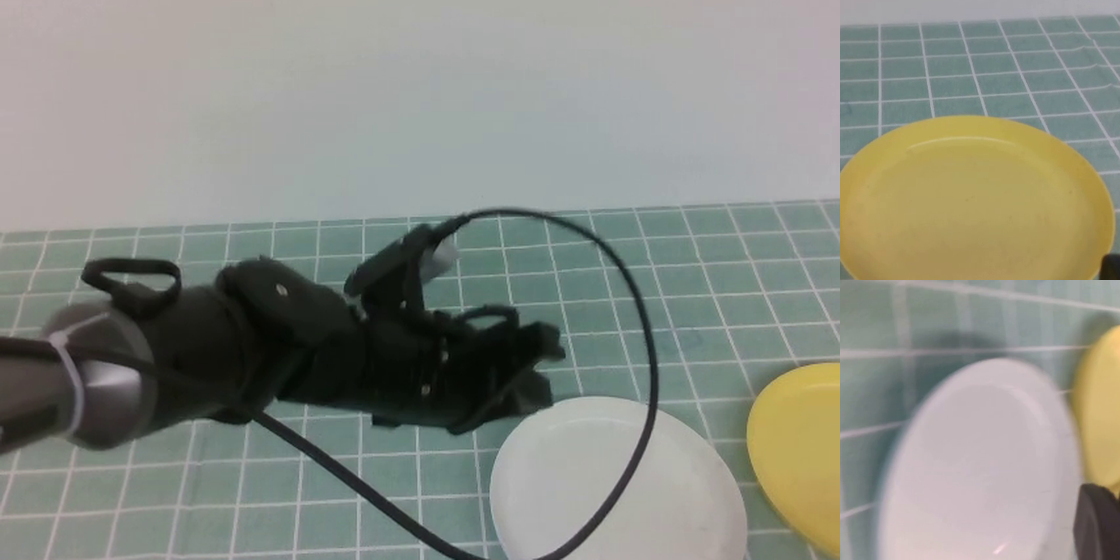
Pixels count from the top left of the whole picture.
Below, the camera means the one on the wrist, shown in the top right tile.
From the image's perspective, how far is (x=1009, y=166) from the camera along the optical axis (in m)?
0.359

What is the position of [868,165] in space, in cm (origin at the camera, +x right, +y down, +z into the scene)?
(-8.5, 1.9, 34.2)

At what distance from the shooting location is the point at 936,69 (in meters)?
0.459

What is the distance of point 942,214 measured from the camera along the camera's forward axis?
31.7cm

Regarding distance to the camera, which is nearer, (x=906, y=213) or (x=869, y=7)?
(x=906, y=213)

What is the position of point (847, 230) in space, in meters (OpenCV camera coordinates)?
(-0.087, 0.060, 0.295)

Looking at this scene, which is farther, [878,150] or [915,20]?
[915,20]

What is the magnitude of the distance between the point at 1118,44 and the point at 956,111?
0.217 metres

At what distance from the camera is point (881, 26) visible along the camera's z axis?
519mm

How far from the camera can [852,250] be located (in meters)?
0.283

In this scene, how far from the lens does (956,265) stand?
28.6 cm

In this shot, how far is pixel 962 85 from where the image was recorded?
441 mm

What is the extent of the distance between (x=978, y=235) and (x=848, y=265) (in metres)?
0.087

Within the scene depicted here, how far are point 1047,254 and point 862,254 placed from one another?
0.119 m

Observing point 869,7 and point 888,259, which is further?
point 869,7

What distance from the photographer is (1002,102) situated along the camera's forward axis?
0.424 metres

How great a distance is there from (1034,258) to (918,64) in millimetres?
247

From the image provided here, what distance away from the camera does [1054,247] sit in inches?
11.92

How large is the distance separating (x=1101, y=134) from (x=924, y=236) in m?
0.185

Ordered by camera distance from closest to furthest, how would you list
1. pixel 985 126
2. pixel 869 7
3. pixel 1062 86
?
pixel 985 126 → pixel 1062 86 → pixel 869 7

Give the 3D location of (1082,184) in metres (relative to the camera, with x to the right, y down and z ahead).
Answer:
(0.074, 0.033, 0.340)

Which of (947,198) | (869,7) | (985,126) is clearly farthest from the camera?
(869,7)

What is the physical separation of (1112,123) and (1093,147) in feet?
0.128
